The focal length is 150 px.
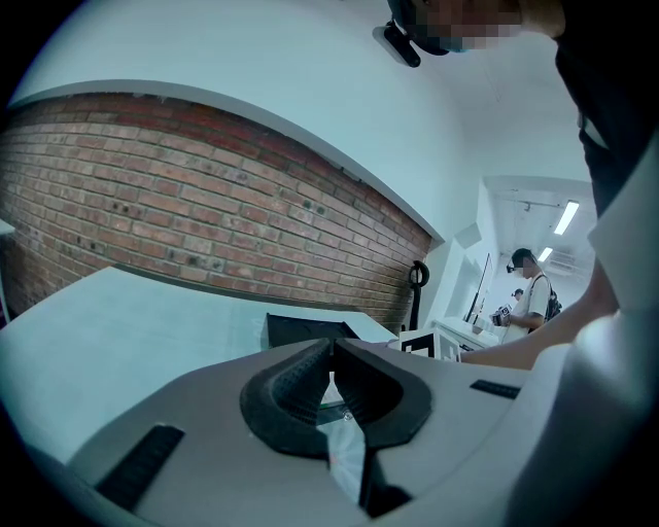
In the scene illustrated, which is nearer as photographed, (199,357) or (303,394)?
(303,394)

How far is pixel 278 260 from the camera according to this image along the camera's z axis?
0.639 m

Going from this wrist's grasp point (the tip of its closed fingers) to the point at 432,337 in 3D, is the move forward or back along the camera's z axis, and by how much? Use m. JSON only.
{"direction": "forward", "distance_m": 0.045}

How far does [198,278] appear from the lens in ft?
1.608

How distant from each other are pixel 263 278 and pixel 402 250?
90.0 cm

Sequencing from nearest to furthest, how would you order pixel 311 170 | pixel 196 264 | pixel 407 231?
pixel 196 264, pixel 311 170, pixel 407 231

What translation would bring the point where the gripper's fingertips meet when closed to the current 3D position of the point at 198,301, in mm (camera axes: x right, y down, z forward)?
(-425, 67, 288)

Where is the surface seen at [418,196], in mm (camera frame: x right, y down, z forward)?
(521, -397, 806)

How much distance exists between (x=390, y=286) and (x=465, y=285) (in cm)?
155.2

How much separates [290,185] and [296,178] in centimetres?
3.9

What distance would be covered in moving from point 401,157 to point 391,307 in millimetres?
992

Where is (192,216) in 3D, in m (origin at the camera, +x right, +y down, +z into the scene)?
(-0.497, -0.168, 0.439)

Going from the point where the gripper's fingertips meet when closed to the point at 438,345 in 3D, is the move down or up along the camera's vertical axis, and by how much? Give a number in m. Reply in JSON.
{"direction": "down", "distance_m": 0.042}

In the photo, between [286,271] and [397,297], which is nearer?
[286,271]

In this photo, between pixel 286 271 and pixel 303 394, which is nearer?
pixel 303 394

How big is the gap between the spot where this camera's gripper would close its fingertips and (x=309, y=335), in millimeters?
280

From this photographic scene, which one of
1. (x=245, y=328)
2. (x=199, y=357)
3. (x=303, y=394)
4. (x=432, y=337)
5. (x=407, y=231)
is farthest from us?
(x=407, y=231)

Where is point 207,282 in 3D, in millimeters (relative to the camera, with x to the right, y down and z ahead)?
(-476, 75, 511)

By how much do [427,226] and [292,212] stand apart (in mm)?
917

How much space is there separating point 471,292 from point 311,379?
2.949 meters

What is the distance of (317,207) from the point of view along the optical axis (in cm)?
67.2

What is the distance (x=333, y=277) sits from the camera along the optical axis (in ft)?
2.609

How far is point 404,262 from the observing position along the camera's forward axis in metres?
1.077

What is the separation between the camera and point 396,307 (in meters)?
1.153

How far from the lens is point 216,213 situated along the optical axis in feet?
1.582

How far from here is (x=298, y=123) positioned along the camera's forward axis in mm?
420

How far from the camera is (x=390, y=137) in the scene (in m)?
0.615
